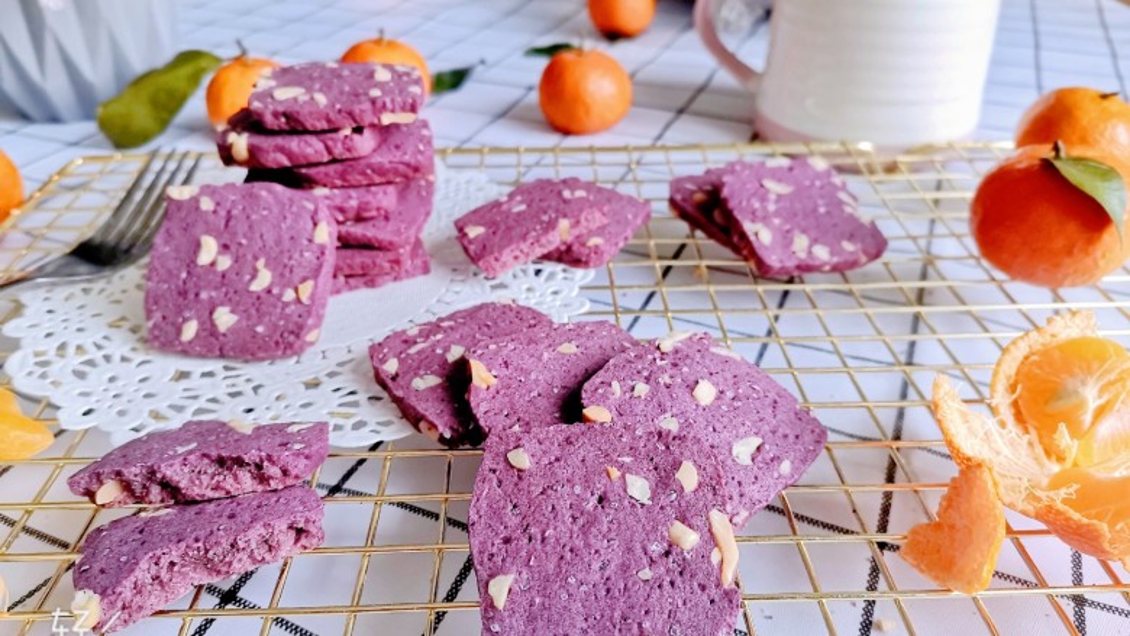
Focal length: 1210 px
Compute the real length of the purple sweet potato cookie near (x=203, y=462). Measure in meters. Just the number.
0.051
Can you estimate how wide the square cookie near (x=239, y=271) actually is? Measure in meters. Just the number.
0.050
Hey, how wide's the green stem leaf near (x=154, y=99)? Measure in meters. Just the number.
0.019
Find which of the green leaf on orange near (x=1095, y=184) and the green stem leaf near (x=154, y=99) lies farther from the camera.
green stem leaf
